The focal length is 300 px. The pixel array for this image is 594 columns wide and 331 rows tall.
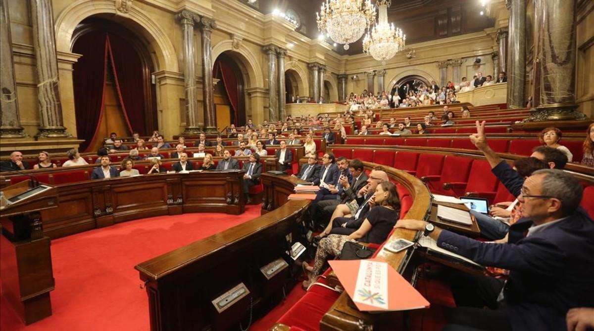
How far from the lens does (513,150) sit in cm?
370

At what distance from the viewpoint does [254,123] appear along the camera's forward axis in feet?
45.5

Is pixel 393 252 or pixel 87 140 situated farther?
pixel 87 140

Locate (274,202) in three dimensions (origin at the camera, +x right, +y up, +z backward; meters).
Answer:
(-0.33, -0.55, -4.43)

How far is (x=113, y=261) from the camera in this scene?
3055mm

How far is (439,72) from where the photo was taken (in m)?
17.4

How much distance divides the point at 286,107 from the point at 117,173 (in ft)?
37.9

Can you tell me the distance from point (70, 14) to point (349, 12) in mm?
7289

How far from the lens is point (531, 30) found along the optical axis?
339 inches

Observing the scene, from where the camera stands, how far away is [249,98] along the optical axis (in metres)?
13.7

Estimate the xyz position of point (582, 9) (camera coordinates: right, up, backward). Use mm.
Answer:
(5208, 2850, -5457)

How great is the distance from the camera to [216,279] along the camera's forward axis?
1784mm

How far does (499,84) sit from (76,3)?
12597 mm

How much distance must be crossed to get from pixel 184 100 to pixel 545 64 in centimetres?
936

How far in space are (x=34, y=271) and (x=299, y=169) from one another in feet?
13.5

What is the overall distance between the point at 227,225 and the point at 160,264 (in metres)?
2.64

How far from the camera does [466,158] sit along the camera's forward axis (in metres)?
3.38

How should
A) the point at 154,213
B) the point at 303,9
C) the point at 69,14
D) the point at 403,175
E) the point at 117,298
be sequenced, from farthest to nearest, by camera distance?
the point at 303,9 → the point at 69,14 → the point at 154,213 → the point at 403,175 → the point at 117,298

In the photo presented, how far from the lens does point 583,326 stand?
0.92 m

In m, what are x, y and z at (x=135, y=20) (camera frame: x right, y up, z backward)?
(-4.74, 4.24, -8.77)

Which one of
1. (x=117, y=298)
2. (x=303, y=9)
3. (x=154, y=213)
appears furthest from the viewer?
(x=303, y=9)

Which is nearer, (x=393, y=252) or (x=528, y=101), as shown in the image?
(x=393, y=252)

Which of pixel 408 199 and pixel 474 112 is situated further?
pixel 474 112
